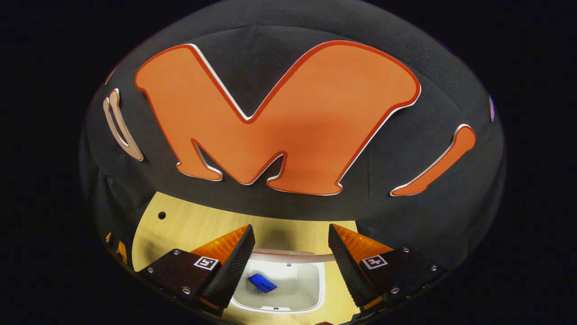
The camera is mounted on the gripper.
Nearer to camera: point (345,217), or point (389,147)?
The closer one is point (389,147).
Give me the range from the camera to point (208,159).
Looks like 0.207 meters.
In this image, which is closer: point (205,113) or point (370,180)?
Pretty sure it's point (205,113).
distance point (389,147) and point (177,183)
Straight line: 0.532 meters.
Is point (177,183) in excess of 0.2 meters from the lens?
yes
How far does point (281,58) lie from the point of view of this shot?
0.092 meters.
